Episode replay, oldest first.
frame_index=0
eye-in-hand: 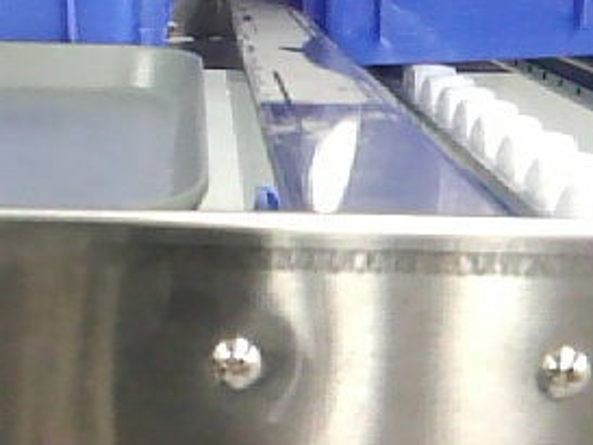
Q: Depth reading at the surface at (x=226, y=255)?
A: About 18.9 centimeters.
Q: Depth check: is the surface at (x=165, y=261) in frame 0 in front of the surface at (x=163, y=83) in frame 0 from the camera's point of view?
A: yep
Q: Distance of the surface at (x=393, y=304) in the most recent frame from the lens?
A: Roughly 19.3 centimeters from the viewpoint.
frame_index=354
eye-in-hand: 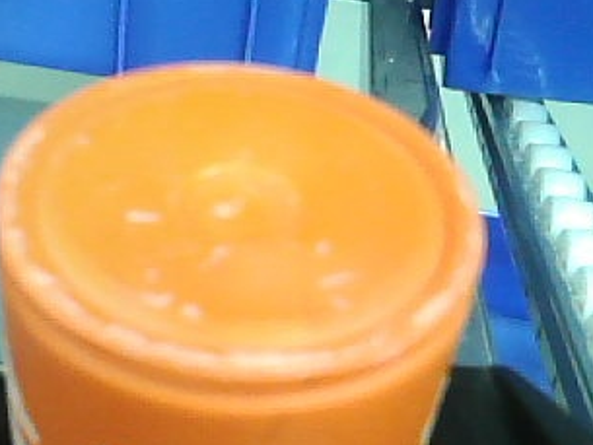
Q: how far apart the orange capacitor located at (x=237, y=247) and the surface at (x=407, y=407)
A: Roughly 1.9 centimeters in a straight line.
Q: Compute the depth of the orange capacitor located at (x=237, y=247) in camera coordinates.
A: Looks like 8.1 centimeters.
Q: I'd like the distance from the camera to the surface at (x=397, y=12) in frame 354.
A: The camera is 68.8 centimeters from the surface at (x=397, y=12) in frame 354.
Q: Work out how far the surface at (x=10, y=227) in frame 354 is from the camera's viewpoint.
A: The camera is 7.8 centimeters from the surface at (x=10, y=227) in frame 354.
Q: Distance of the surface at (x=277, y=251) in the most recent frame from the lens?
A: Roughly 8.1 centimeters.
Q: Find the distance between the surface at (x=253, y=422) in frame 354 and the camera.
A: Maybe 7.3 centimeters.
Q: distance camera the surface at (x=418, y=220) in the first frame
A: The depth is 19.2 centimeters.
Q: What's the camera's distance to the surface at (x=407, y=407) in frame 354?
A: 8.0 centimeters or so.
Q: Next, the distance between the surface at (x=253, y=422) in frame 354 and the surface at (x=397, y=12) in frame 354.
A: I get 64.1 centimeters.
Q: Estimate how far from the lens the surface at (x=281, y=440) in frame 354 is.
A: About 7.5 centimeters.
